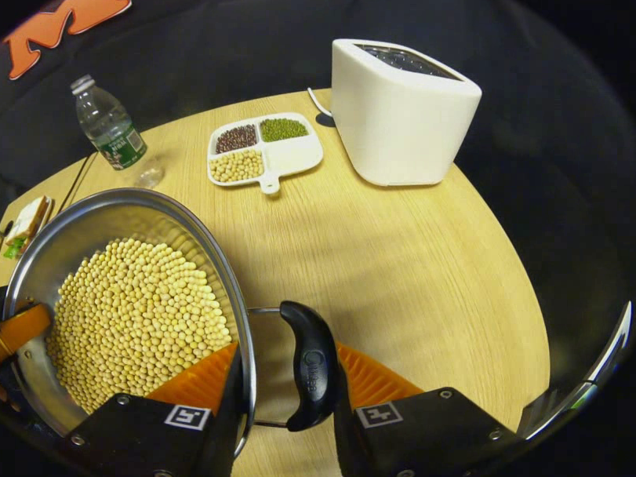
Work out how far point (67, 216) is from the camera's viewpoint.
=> 0.149 m
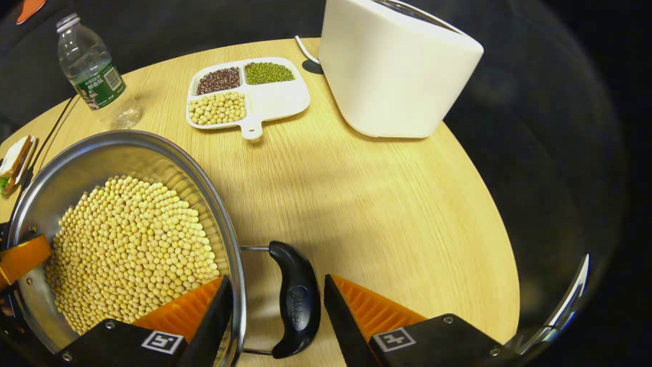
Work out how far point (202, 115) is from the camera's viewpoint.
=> 0.267 m
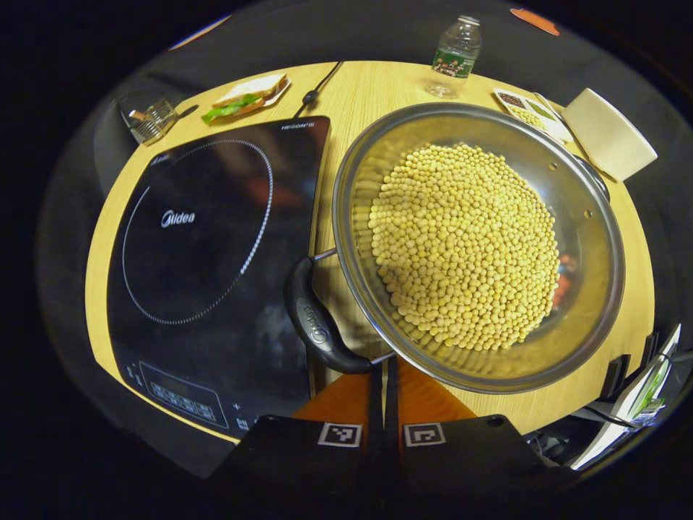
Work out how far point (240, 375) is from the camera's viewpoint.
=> 0.102 m
